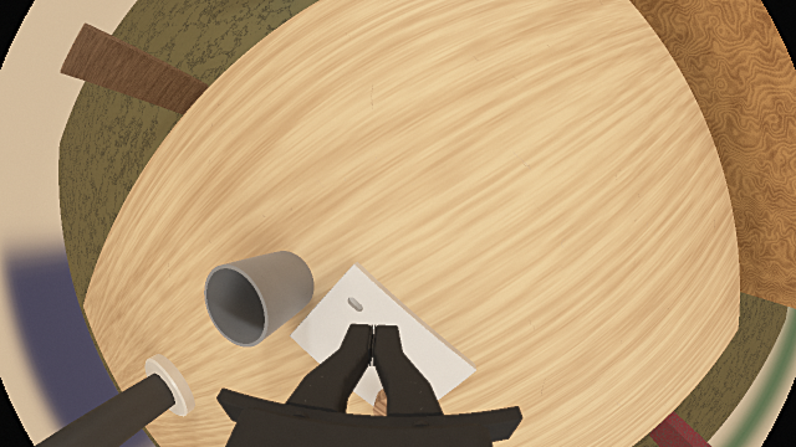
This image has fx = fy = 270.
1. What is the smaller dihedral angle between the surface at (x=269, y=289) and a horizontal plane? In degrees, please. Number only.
90
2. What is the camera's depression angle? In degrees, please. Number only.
83
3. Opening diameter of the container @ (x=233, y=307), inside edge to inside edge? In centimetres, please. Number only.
4.5
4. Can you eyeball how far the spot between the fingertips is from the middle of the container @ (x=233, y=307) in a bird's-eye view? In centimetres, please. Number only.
8.3
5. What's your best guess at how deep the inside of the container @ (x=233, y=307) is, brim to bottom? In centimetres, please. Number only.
6.0
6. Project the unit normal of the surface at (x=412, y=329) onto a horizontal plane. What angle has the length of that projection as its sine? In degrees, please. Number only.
1
